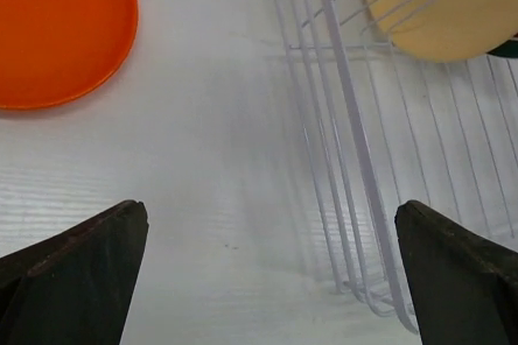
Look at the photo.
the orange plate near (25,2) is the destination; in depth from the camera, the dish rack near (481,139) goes closer
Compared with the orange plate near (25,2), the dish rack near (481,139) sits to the right in the photo.
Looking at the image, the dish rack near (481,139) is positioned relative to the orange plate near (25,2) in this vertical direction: down.
